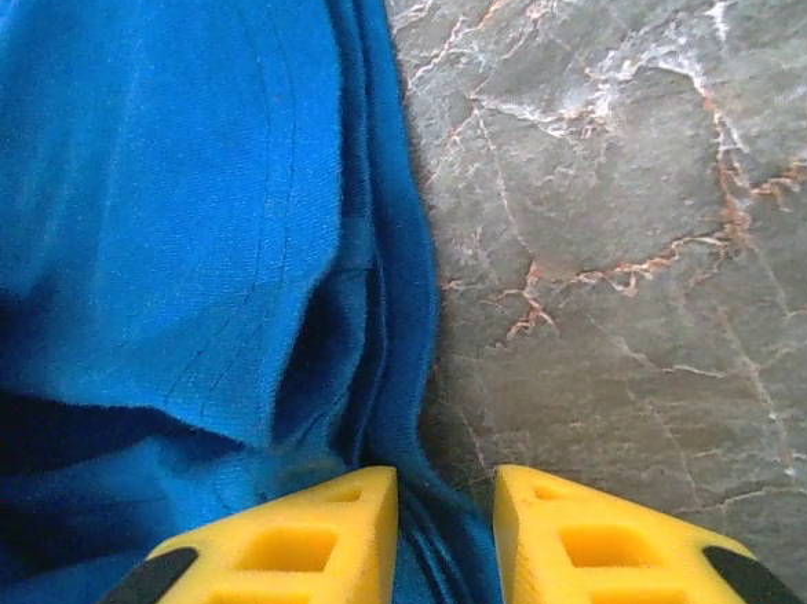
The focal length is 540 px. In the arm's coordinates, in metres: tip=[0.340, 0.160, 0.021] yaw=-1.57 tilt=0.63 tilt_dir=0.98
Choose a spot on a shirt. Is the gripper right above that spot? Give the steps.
Shirt: at (179, 211)
Where the gripper would land: (448, 490)
Offset right in the picture ≈ -0.051 m
Offset up in the picture ≈ 0.049 m
Picture right, in the arm's axes = (cos(yaw), sin(yaw)) = (cos(-1.57), sin(-1.57)) = (0.001, -1.000)
Picture up, in the arm's axes = (-sin(yaw), cos(yaw)) = (1.000, 0.001)
Move = offset right · picture right + offset up · picture up = -0.051 · (0.001, -1.000) + 0.049 · (1.000, 0.001) = (0.049, 0.051) m
Goal = tip + move = (0.340, 0.160) + (0.049, 0.051) = (0.389, 0.211) m
Length of the move = √(0.049² + 0.051²) = 0.071 m
Lined up (within 0.02 m)? 0.071 ≥ 0.02, so no
